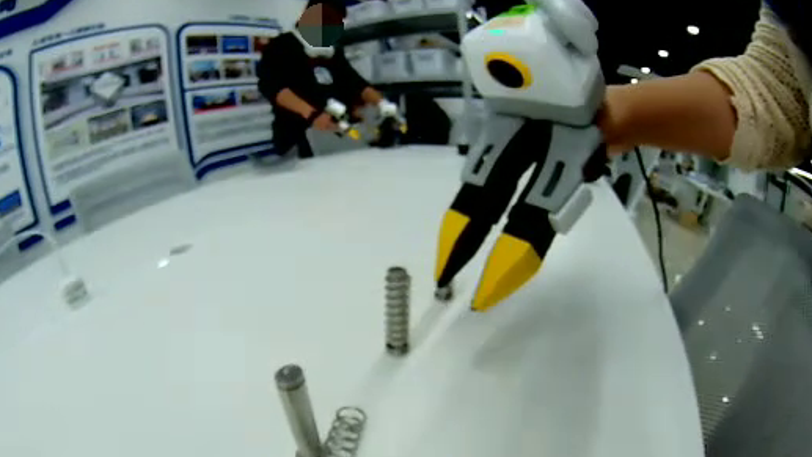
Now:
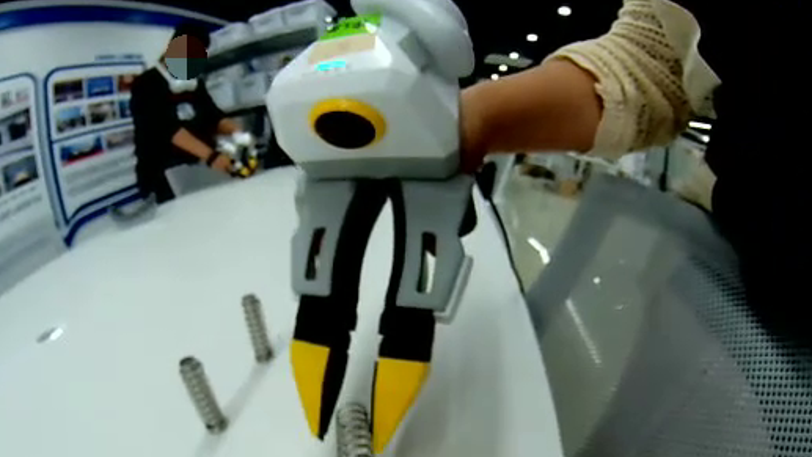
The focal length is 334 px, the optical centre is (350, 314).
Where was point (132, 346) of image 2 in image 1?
[290, 267]
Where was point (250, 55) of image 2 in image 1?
[387, 33]
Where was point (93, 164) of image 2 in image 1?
[225, 115]
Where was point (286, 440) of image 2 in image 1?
[473, 373]
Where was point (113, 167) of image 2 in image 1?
[246, 121]
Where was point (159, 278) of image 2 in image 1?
[313, 216]
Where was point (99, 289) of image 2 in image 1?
[244, 218]
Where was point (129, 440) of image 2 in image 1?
[289, 350]
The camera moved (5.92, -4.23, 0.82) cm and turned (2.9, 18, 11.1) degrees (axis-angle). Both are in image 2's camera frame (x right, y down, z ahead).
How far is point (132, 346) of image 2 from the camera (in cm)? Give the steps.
Same point in image 1: (290, 267)
Lens distortion: too large to triangulate
Depth by eye ≈ 29.6 cm
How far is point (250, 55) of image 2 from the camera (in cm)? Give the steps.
Same point in image 1: (387, 33)
Lens distortion: too large to triangulate
Depth by eye ≈ 214.0 cm
